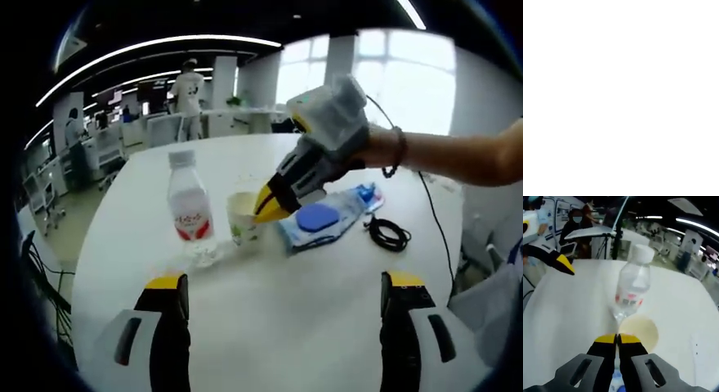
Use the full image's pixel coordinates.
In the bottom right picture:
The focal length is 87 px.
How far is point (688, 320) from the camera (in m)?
0.241
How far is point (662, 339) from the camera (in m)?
0.191
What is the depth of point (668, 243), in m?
3.121
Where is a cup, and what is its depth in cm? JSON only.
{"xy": [640, 331], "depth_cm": 13.1}
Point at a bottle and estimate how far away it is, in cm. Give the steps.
Location: (631, 291)
Endpoints: (617, 281), (649, 287)
Size in pixels = √((649 − 617)² + (287 − 281)²) = 33 px
True size ≈ 5.5 cm
Depth = focal length × true size / size in pixels = 87 × 5.5 / 33 = 14.5 cm
